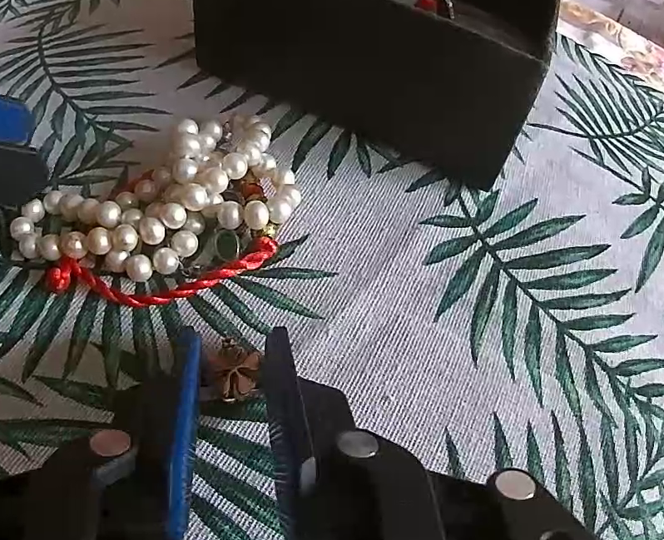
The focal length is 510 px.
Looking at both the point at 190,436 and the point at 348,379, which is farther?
the point at 348,379

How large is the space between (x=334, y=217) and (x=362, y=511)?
0.104 m

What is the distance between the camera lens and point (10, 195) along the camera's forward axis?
118mm

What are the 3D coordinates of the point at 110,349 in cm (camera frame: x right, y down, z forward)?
(-5.7, 2.2, 12.4)

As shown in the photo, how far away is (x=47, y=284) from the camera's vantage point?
129 millimetres

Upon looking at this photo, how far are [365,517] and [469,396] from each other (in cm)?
7.1

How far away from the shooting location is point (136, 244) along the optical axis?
0.132 metres

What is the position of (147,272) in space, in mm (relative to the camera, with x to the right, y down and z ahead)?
(-50, 1, 133)

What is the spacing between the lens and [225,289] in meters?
0.141

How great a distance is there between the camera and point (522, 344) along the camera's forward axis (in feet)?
0.479

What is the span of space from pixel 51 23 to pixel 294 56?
0.456 feet

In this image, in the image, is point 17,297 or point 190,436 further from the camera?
point 17,297

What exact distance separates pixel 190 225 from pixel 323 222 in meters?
0.042

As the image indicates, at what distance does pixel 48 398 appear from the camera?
0.371ft

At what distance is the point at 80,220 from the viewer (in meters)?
0.136

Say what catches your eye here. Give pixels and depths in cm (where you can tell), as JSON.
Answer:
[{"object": "pearl necklace", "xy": [153, 200]}, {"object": "leaf-print cover", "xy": [569, 324], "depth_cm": 15.2}, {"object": "black box", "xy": [369, 58], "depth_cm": 15.7}, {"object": "red cord", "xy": [170, 291]}, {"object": "small brown flower-shaped ornament", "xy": [236, 370], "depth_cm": 12.5}]

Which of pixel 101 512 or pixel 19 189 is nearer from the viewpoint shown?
pixel 101 512

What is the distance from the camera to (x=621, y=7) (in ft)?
5.077
